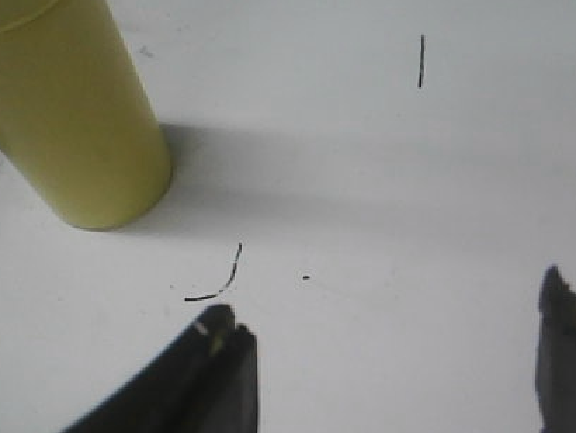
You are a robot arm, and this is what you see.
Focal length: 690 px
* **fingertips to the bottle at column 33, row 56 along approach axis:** 12.6 cm
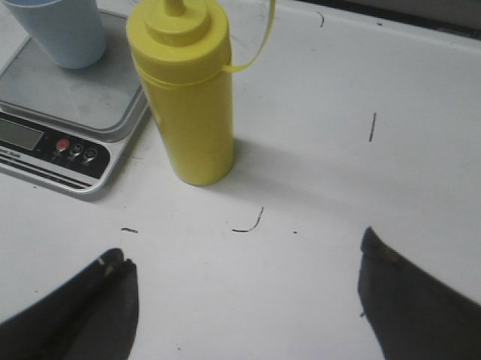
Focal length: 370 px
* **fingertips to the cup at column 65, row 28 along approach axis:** 23.4 cm
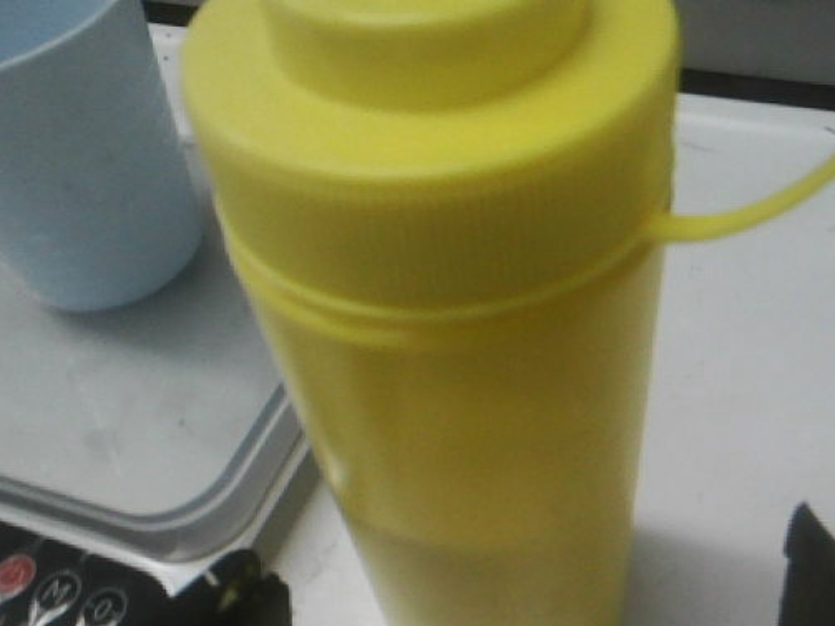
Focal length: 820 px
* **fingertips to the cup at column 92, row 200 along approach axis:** 11.8 cm
